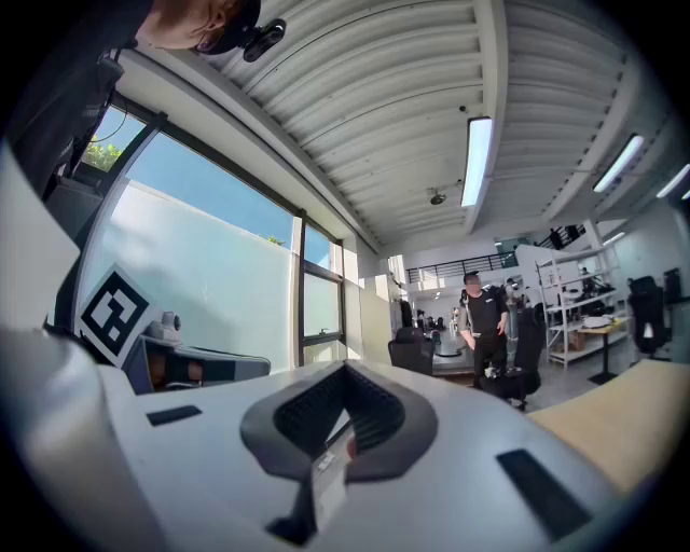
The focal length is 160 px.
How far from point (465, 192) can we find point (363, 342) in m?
2.170

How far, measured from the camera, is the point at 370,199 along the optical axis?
6.752 ft

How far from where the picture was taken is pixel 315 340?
67.18 inches

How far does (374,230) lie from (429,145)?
167.6cm

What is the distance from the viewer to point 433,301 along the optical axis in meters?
4.824

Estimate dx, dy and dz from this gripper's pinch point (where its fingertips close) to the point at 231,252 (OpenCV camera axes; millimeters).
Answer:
(-886, -241, 971)

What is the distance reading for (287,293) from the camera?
153.2 centimetres

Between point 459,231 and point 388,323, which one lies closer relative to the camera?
point 388,323

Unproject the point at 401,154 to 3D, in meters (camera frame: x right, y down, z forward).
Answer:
(0.547, -1.249, 1.370)

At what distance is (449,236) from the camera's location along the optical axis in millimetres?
2702

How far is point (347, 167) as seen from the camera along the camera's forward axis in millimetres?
1546

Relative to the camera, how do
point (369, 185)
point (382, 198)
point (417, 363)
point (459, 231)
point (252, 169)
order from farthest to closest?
point (459, 231) → point (382, 198) → point (369, 185) → point (417, 363) → point (252, 169)

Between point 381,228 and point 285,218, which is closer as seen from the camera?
point 285,218

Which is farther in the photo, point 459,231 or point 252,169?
point 459,231

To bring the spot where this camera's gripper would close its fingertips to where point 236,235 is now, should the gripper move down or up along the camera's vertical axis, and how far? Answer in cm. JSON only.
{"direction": "up", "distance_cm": 38.8}

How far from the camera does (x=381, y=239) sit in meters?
3.162

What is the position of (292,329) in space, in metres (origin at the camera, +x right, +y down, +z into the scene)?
(-0.527, 0.499, 1.465)

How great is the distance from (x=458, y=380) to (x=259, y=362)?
9.999 ft

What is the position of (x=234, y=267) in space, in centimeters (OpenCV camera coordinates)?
(-86.8, -7.2, 109.2)

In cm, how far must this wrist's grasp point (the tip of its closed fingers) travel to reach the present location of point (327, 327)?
197.1

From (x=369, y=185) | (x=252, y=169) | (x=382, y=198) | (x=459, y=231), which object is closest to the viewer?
(x=252, y=169)

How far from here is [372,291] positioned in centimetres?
214.3

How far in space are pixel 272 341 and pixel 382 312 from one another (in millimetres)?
1326

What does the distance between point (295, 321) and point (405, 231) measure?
2.446 m

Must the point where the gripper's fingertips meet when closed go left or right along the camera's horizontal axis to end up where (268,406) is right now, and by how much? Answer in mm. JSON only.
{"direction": "left", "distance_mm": 27}

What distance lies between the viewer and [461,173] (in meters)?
1.501

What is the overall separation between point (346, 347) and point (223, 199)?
7.127ft
